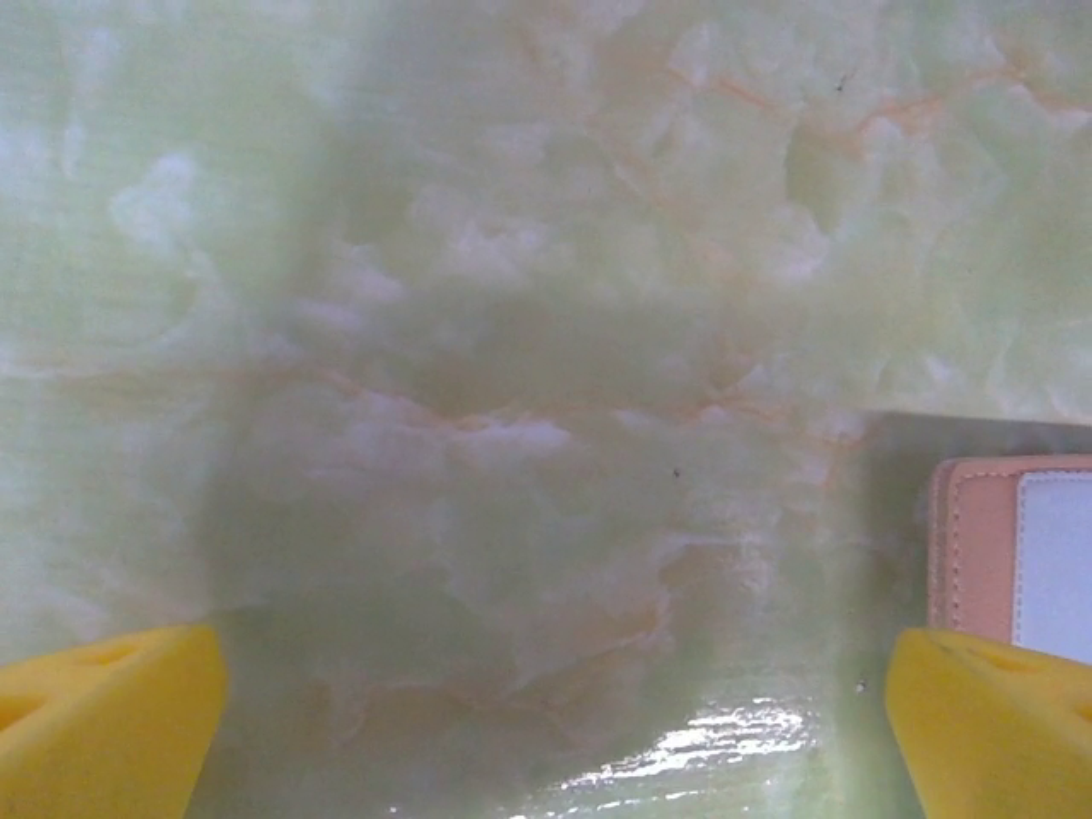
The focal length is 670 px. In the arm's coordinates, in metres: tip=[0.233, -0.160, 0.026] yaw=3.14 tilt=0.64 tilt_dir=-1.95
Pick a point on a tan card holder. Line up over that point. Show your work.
Tan card holder: pixel (976, 490)
Where the gripper would land: (530, 598)
Offset right in the image ≈ 0.080 m
Offset up in the image ≈ 0.018 m
Image right, in the arm's axes = (cos(yaw), sin(yaw)) = (cos(3.14), sin(3.14)) = (-1.000, 0.002)
Image up, in the arm's axes = (-sin(yaw), cos(yaw)) = (-0.002, -1.000)
Move = offset right × image right + offset up × image up = 0.080 × (-1.000, 0.002) + 0.018 × (-0.002, -1.000) = (-0.080, -0.018) m
Target = tip + move = (0.233, -0.160) + (-0.080, -0.018) = (0.153, -0.178) m
Distance to move = √((-0.080)² + (-0.018)²) = 0.082 m
Lined up before moving (within 0.02 m)? 0.082 ≥ 0.02, so no
